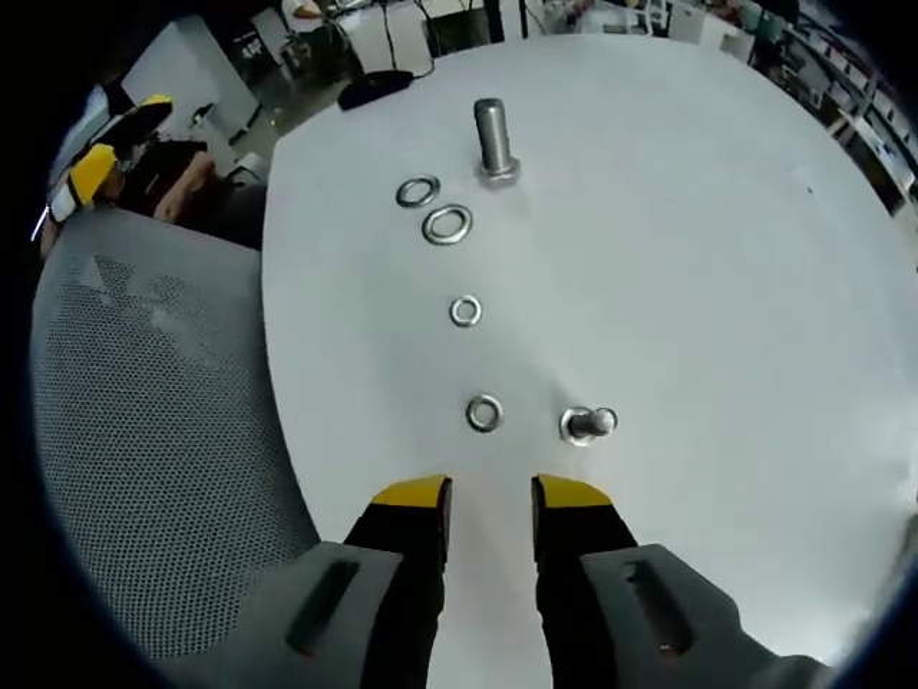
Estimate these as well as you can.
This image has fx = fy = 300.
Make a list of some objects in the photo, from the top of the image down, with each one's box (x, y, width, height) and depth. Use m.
- silver metal bolt: [473, 98, 48, 89]; 0.188 m
- silver metal washer: [422, 204, 50, 41]; 0.197 m
- silver metal washer: [466, 395, 37, 38]; 0.158 m

